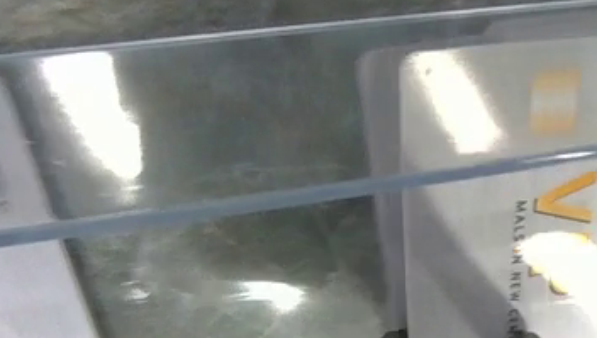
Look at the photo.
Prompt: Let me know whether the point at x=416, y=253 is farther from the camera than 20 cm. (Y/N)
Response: N

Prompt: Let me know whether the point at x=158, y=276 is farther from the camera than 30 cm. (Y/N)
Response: N

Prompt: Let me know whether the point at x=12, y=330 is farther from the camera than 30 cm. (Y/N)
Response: N

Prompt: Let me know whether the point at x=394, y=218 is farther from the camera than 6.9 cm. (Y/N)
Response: Y

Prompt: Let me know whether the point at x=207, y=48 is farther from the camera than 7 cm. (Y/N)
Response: Y

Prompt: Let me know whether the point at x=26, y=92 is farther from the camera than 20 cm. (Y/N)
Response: N

